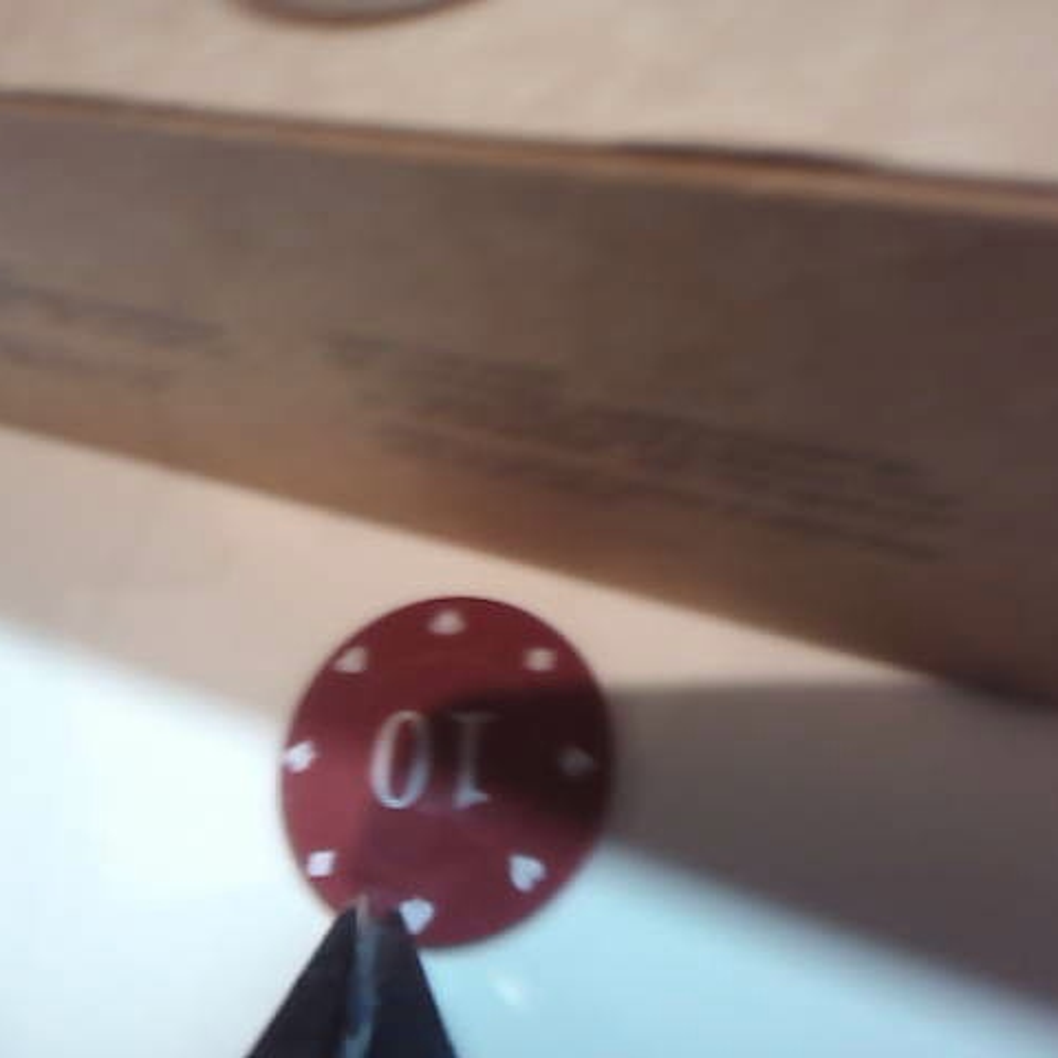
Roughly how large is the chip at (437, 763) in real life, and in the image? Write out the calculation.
Real size ~ 3.8 cm
Edge pixels: (299, 706), (600, 831)
Size in pixels = sqrt((600 - 299)**2 + (831 - 706)**2) = 326 px
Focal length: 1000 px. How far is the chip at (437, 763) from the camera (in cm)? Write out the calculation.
Depth = focal length * real size / size in pixels = 1000 * 3.8 / 326 = 11.7 cm
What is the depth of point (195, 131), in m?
0.07
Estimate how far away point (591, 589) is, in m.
0.12
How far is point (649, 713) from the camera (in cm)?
10.8
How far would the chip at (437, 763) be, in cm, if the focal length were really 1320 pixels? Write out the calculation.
Depth = focal length * real size / size in pixels = 1320 * 3.8 / 326 = 15.4 cm
